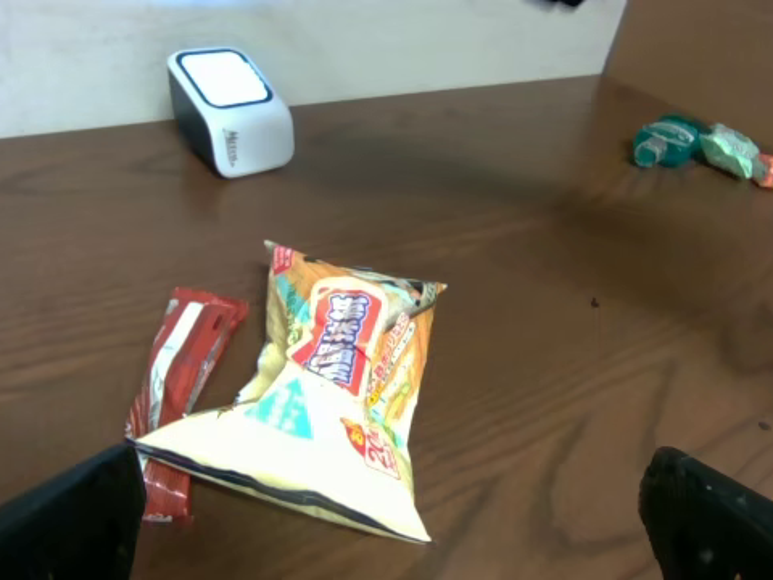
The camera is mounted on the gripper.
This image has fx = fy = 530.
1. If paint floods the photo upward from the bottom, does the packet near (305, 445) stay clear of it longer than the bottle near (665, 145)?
no
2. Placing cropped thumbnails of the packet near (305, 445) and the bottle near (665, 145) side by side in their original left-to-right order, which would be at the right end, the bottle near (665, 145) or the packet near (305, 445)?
the bottle
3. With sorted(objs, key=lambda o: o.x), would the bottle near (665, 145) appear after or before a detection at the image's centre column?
after
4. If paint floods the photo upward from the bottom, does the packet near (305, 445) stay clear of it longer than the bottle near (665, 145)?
no
